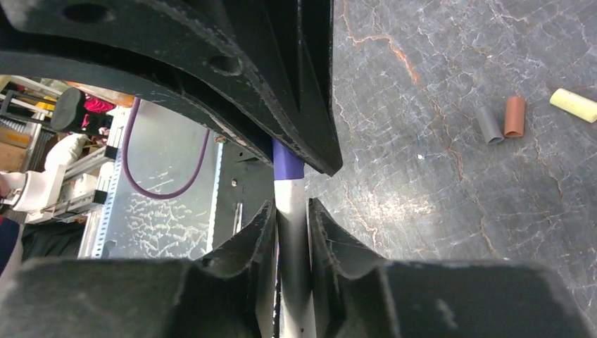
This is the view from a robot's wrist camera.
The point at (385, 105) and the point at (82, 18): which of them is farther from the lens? the point at (385, 105)
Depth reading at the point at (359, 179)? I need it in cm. about 31.2 cm
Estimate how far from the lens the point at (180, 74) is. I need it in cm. about 9.6 cm
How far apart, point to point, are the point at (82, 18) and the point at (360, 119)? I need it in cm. about 29.8 cm
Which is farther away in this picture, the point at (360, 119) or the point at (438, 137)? the point at (360, 119)
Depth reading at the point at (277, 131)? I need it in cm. about 11.1 cm
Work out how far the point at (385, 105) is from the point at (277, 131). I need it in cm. about 23.5 cm
